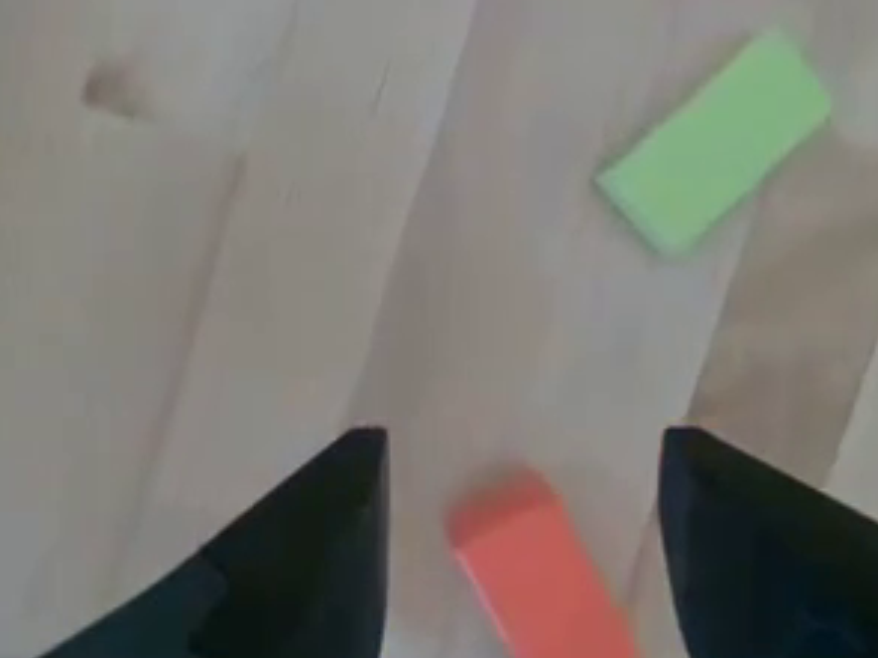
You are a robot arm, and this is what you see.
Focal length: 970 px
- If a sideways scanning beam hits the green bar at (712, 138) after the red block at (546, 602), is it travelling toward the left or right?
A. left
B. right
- B
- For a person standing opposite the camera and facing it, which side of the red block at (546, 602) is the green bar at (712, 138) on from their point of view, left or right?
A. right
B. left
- B
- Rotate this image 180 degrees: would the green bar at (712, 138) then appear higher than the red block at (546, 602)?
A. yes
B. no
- B
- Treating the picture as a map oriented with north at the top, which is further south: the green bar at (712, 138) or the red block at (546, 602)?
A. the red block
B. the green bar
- A
